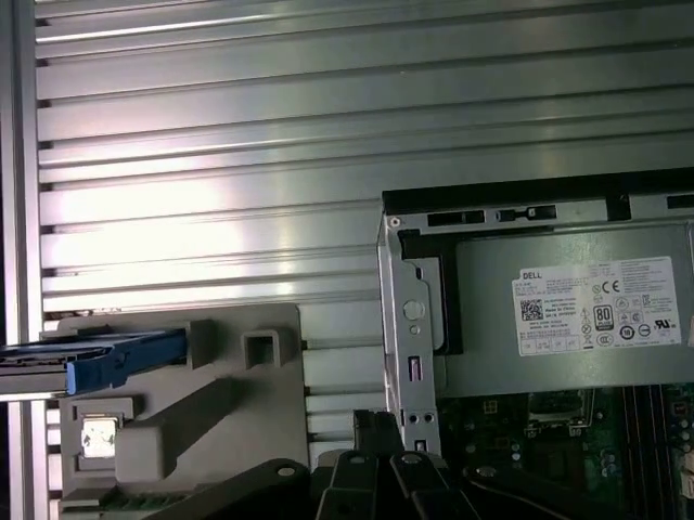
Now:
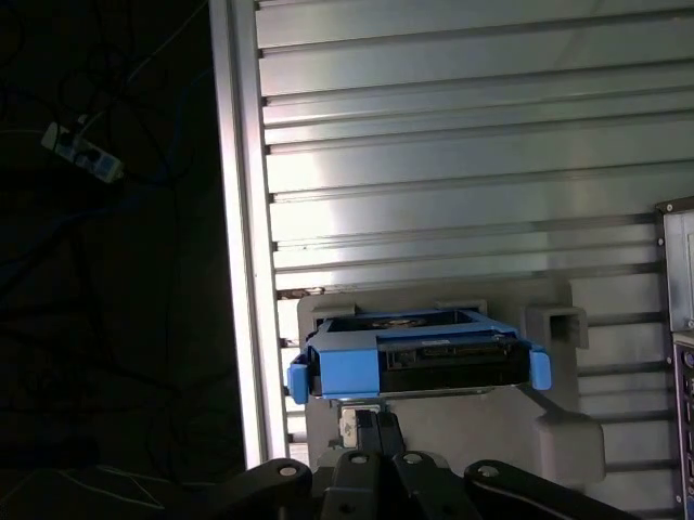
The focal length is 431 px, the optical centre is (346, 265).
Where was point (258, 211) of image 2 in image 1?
[31, 242]
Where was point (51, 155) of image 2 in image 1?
out of view
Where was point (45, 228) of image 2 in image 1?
out of view
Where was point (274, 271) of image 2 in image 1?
[43, 294]
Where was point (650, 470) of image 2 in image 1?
hidden
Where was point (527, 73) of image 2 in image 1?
[267, 119]
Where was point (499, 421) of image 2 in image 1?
[232, 437]
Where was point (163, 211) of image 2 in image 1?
hidden
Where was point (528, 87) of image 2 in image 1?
[268, 131]
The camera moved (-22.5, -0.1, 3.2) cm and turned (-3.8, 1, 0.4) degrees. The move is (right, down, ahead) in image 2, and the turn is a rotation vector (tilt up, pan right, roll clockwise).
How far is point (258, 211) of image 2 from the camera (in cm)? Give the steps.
In image 1: (31, 242)
Lens distortion: small
Without the rotation = (31, 242) rotated by (3.8, -1, -0.4) degrees = (17, 215)
Disparity in x = 17 - 258 = -241 px
Pixels from centre = 17 - 346 = -329 px
Depth = (focal length * move right - pixels from centre * move ahead) / disparity = (431 * (-22.5) - (-329) * 3.2) / (-241) = (-9697.5 - (-1052.8)) / (-241) = -8644.7 / (-241) = 35.9 cm
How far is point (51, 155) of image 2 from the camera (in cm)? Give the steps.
In image 1: out of view, so can't triangulate
Estimated depth: about 119.0 cm
